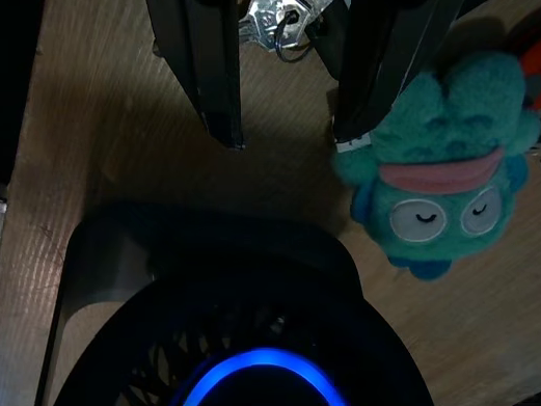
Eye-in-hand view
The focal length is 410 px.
Question: Compare the surface at (37, 116) with the surface at (204, 12): which one is closer to the camera?
Answer: the surface at (204, 12)

Question: Compare the surface at (376, 173) with the surface at (44, 95): which one is closer to the camera?
Answer: the surface at (44, 95)

Question: Compare the surface at (111, 260) with the surface at (291, 21): which one is closer to the camera?
Answer: the surface at (291, 21)

